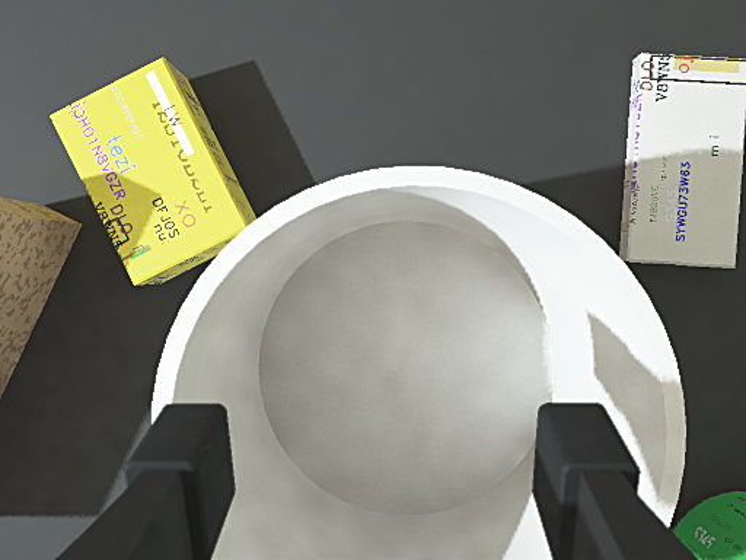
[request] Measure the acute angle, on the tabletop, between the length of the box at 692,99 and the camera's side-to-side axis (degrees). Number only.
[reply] 86
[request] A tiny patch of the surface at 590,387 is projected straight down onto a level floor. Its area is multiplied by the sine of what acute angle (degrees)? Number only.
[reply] 1
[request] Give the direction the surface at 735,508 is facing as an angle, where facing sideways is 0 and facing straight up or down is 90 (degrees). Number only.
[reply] 0
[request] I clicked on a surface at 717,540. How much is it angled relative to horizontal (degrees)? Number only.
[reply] 90
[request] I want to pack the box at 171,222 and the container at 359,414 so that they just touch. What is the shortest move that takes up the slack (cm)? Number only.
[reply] 1.3
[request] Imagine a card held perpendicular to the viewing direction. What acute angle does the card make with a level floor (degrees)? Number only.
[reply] 2
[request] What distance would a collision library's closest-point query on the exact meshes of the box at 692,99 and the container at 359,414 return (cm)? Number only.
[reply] 2.8
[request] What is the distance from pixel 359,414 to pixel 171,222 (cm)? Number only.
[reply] 9.1
